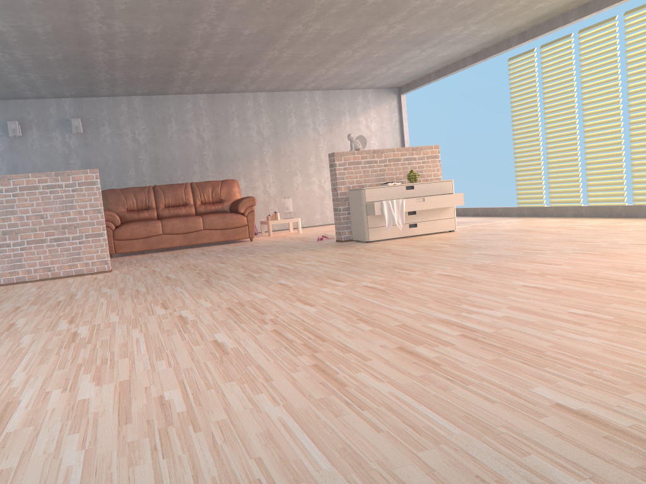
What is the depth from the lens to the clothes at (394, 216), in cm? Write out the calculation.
Edges: (399, 199), (400, 230)
Real size across the view ≈ 34.0 cm
Size in the image = √((400 - 399)² + (230 - 199)²) = 31 px
Focal length ≈ 560 px
Depth = focal length · real size / size in the image = 560 · 34.0 / 31 = 614.2 cm
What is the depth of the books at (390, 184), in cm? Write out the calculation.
Edges: (381, 183), (401, 183)
Real size across the view ≈ 23.5 cm
Size in the image = 401 - 381 = 20 px
Depth = focal length · real size / size in the image = 560 · 23.5 / 20 = 658.0 cm
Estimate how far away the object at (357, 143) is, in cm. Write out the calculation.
Edges: (347, 139), (366, 139)
Real size across the view ≈ 22.4 cm
Size in the image = 366 - 347 = 19 px
Depth = focal length · real size / size in the image = 560 · 22.4 / 19 = 660.2 cm
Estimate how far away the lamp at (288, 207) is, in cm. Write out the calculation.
Edges: (286, 197), (288, 218)
Real size across the view ≈ 34.1 cm
Size in the image = √((288 - 286)² + (218 - 197)²) = 21 px
Depth = focal length · real size / size in the image = 560 · 34.1 / 21 = 909.3 cm
